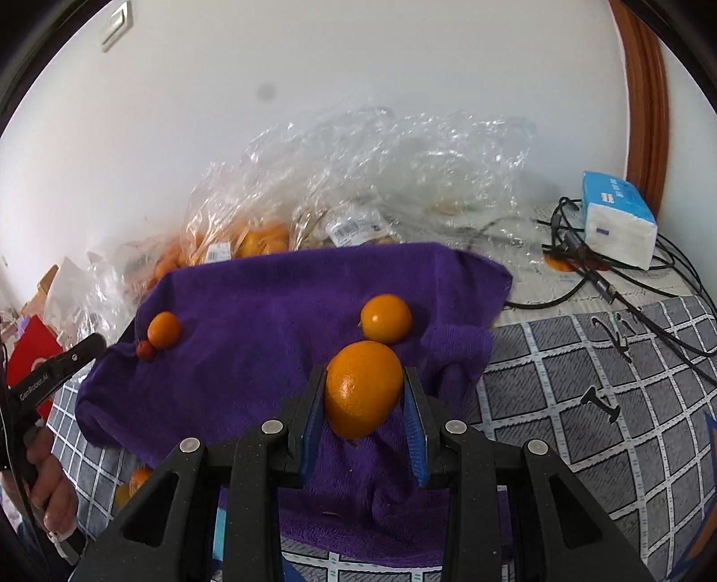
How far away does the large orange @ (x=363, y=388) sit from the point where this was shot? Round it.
10 cm.
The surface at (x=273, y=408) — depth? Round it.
17 cm.
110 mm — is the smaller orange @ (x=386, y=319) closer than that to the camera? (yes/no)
No.
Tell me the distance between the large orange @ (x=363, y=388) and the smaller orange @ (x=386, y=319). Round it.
8 cm.
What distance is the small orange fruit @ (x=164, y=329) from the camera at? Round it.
22 cm.
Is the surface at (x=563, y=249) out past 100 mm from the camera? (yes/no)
Yes.
